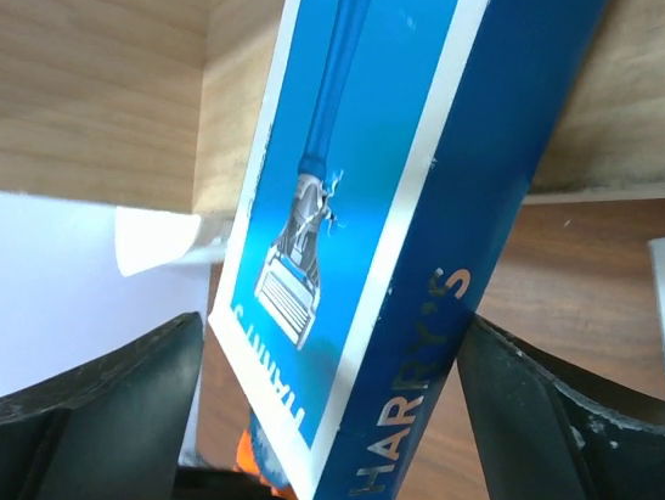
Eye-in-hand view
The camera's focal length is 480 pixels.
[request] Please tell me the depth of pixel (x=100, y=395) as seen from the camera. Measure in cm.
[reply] Roughly 8.3 centimetres.
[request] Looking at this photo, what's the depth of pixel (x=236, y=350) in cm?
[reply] About 19.2 centimetres.
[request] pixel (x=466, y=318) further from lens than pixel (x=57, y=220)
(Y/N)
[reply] N
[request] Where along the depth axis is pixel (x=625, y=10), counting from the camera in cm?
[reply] It's about 11.5 centimetres away.
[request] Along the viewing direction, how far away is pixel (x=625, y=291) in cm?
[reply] I'd say 30.5 centimetres.
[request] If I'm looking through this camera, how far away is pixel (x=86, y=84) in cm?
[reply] Approximately 30.4 centimetres.
